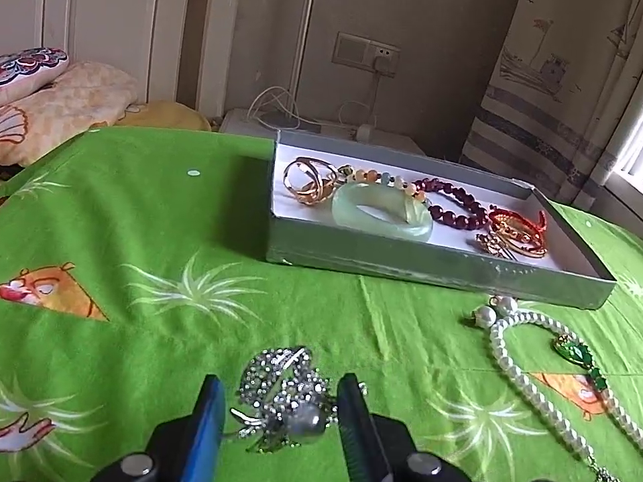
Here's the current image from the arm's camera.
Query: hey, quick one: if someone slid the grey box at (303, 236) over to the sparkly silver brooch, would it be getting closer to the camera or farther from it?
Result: closer
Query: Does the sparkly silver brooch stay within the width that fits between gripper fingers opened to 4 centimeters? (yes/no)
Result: yes
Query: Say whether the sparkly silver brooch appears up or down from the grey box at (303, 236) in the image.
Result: down
